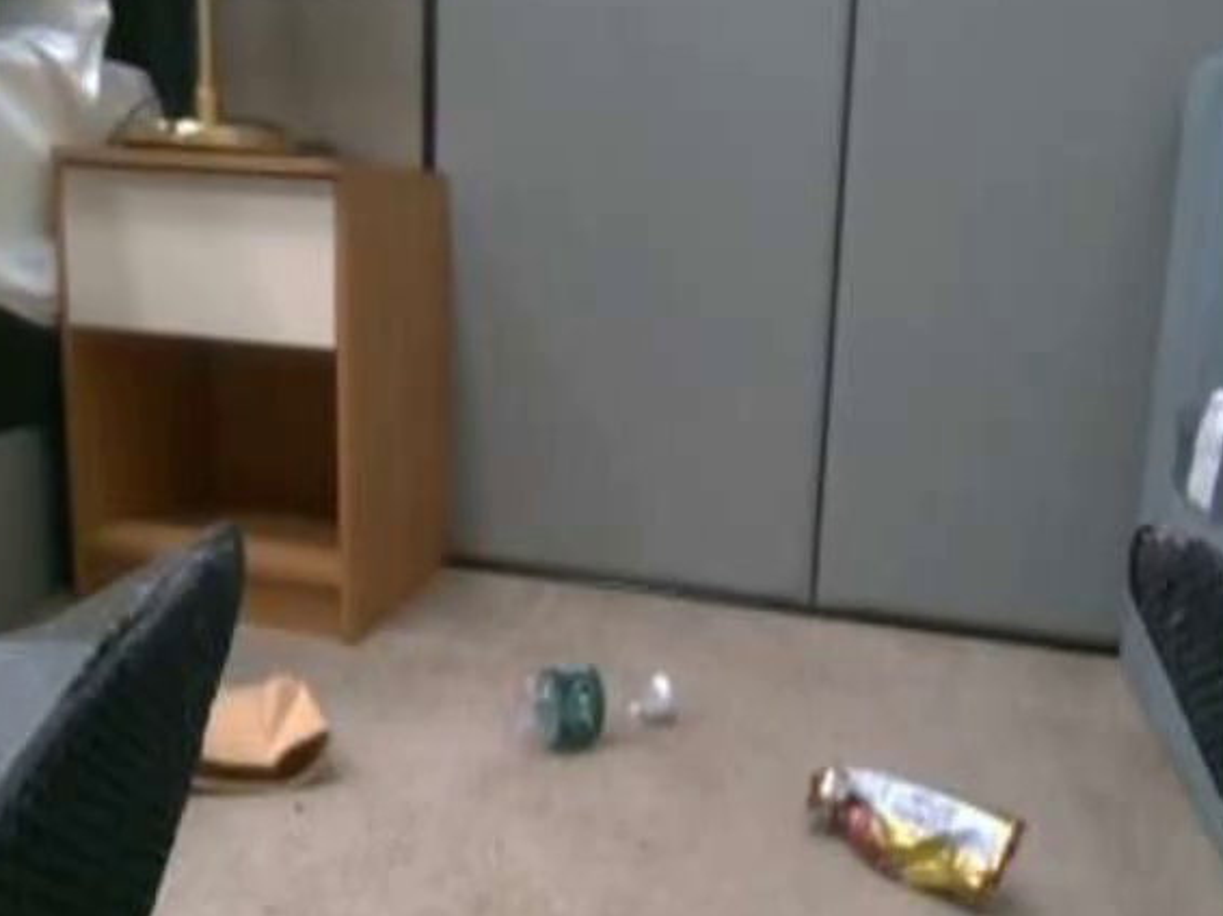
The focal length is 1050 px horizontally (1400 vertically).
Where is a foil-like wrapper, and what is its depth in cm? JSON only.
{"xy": [932, 841], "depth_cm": 87.1}
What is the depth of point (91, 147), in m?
1.260
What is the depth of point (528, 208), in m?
1.506
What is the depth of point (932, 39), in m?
1.336
